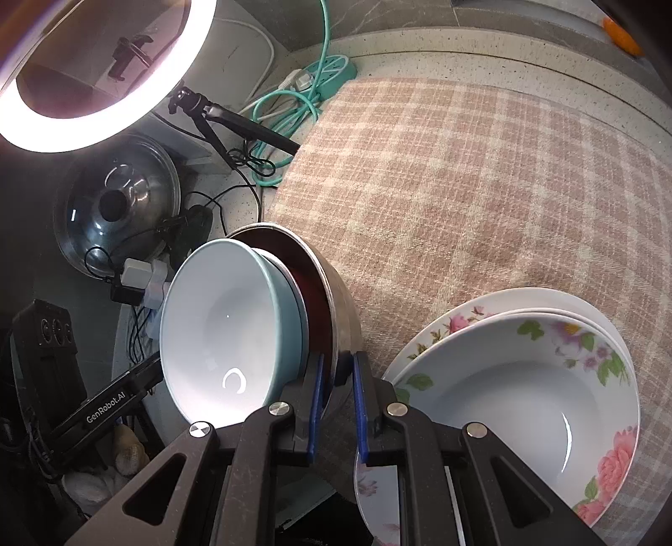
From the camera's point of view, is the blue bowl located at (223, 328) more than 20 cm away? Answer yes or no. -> No
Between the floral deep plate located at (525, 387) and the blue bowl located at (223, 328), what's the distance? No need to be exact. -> Roughly 18 cm
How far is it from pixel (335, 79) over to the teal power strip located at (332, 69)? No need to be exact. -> Roughly 3 cm
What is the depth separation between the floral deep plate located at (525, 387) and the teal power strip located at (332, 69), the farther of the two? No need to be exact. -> Roughly 19 cm
